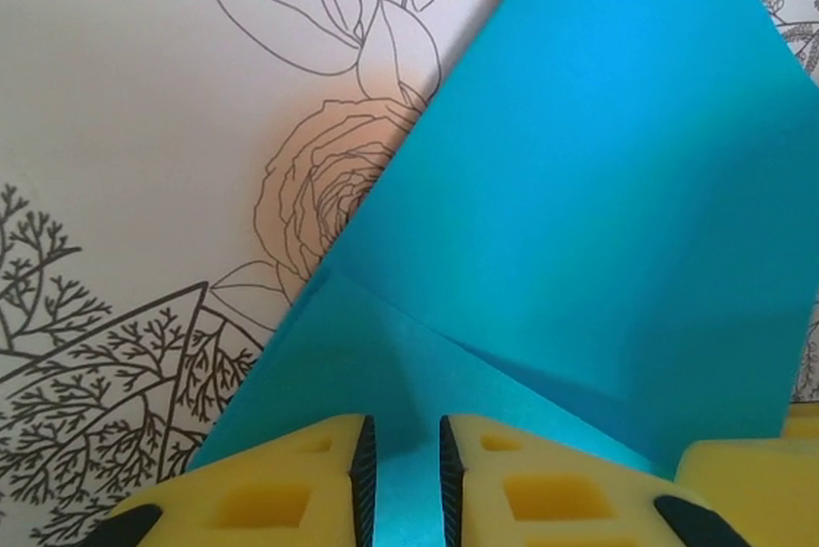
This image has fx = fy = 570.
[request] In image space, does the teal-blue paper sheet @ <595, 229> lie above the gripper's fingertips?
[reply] yes
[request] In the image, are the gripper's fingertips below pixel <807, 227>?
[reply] yes
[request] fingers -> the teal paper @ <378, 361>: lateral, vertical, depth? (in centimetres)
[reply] left 0.5 cm, up 1.0 cm, forward 0.8 cm
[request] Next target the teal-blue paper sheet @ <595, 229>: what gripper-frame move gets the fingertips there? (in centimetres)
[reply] right 3.7 cm, up 2.3 cm, forward 3.3 cm
